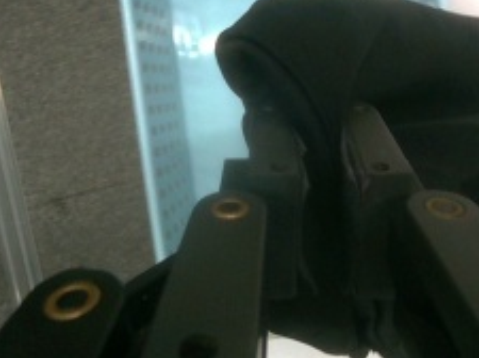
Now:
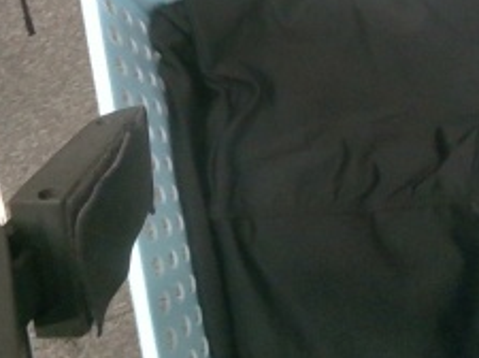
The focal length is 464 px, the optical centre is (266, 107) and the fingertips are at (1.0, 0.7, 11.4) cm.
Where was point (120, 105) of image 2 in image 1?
[136, 35]
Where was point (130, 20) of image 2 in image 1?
out of view
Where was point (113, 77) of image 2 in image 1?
[133, 14]
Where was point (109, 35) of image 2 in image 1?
out of view
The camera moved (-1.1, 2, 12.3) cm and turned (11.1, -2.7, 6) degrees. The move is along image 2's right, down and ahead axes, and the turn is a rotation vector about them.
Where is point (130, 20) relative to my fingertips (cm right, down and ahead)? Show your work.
Match in image 1: out of view, so can't triangulate
Depth ≈ 23.3 cm
Right of the camera = (x − centre x) × depth / focal length = (130 − 266) × 23.3 / 464 = -6.8 cm
Down from the camera = (y − centre y) × depth / focal length = (20 − 107) × 23.3 / 464 = -4.4 cm
Offset = (right, down, depth) − fingertips = (-6.8, -4.4, 23.3) − (1.0, 0.7, 11.4) = (-7.8, -5.1, 11.9) cm
Would the fingertips close on that exact spot? no
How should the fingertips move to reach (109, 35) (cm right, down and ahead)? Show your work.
Match in image 1: out of view, so can't triangulate
Depth ≈ 20.6 cm
Right of the camera = (x − centre x) × depth / focal length = (109 − 266) × 20.6 / 464 = -7.0 cm
Down from the camera = (y − centre y) × depth / focal length = (35 − 107) × 20.6 / 464 = -3.2 cm
Offset = (right, down, depth) − fingertips = (-7.0, -3.2, 20.6) − (1.0, 0.7, 11.4) = (-8.0, -3.9, 9.2) cm
Would the fingertips close on that exact spot? no
